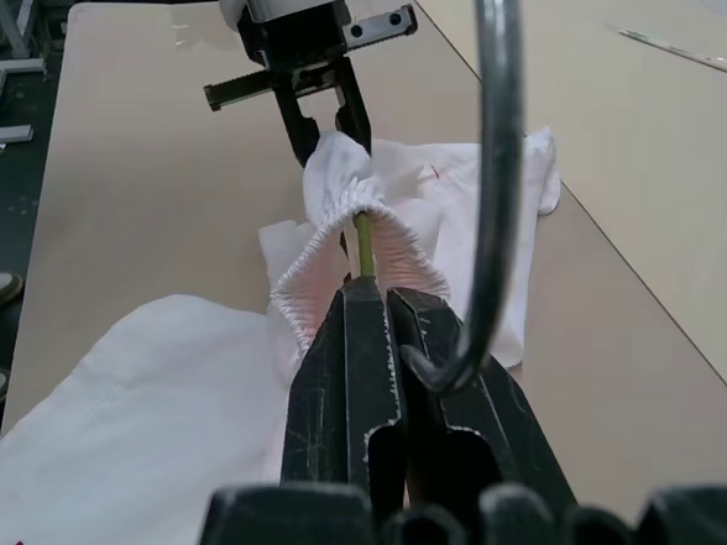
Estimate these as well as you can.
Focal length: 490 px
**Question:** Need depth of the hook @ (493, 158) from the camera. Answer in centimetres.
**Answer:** 5.7

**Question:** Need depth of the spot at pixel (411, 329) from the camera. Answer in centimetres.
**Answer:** 7.3

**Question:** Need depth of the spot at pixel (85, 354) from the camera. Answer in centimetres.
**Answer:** 27.1

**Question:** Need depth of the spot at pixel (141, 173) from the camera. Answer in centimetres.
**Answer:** 36.9

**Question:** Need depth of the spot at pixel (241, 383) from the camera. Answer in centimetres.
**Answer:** 27.2

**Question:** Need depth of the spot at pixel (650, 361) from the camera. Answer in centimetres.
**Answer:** 31.2

